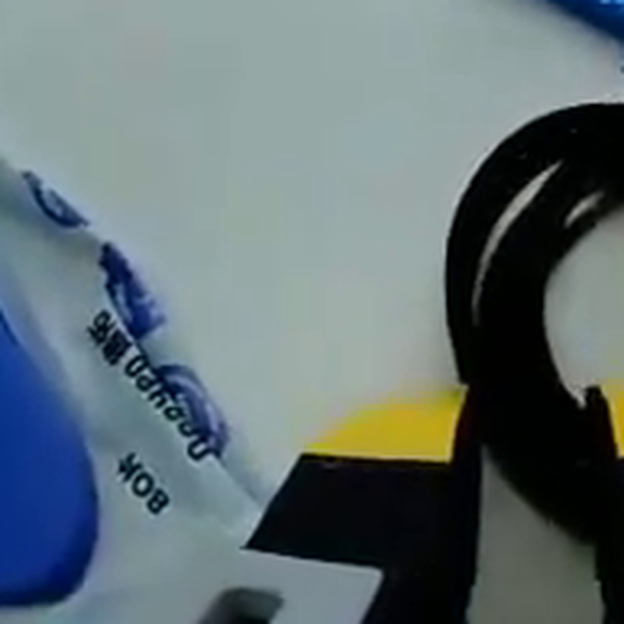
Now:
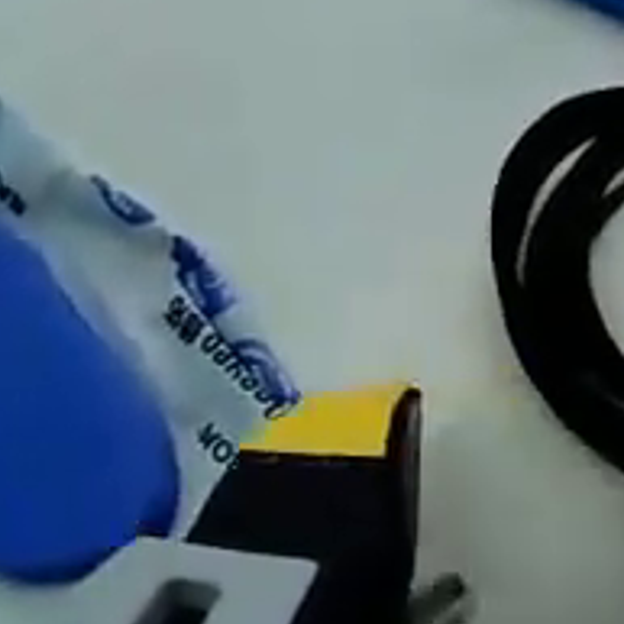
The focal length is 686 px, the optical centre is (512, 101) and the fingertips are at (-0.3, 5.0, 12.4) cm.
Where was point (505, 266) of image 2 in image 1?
[460, 296]
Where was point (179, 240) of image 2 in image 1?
[109, 248]
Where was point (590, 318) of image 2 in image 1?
[542, 360]
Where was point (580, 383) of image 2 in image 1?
[528, 434]
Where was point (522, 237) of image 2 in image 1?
[480, 266]
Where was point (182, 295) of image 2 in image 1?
[109, 310]
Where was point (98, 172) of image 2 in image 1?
[31, 168]
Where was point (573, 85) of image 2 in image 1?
[549, 99]
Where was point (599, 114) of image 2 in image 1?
[573, 134]
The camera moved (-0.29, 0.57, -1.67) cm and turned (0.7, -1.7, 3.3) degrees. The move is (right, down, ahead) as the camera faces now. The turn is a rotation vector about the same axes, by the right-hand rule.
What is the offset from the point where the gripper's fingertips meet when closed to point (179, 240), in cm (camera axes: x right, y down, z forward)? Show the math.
Match in image 1: (109, 248)
Lens distortion: too large to triangulate
Depth by eye ≈ 15.6 cm
Right of the camera ≈ -8.4 cm
Down from the camera ≈ 3.5 cm
Offset = (right, down, depth) - fingertips = (-8.4, 3.5, 15.6) - (-0.3, 5.0, 12.4) = (-8.1, -1.5, 3.2) cm
Would closing now pinch that exact spot? no
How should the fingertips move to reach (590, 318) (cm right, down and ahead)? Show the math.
Match in image 1: (542, 360)
Lens distortion: too large to triangulate
Depth by eye ≈ 14.8 cm
Right of the camera ≈ 1.7 cm
Down from the camera ≈ 4.9 cm
Offset = (right, down, depth) - fingertips = (1.7, 4.9, 14.8) - (-0.3, 5.0, 12.4) = (2.0, -0.1, 2.4) cm
Would closing now pinch that exact spot? no
